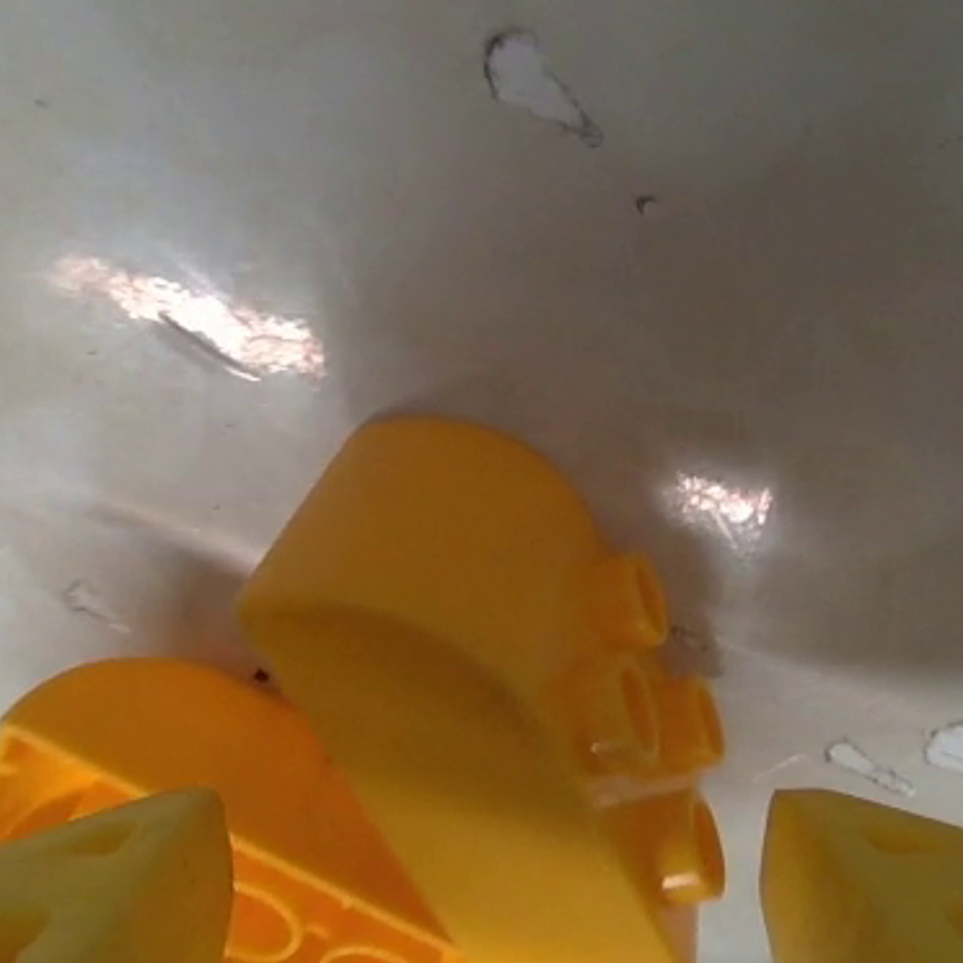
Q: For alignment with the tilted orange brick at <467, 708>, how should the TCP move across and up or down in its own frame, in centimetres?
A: 0.2 centimetres left, then 2.2 centimetres up
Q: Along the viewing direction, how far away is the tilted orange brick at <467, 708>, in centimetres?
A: 7.7 centimetres
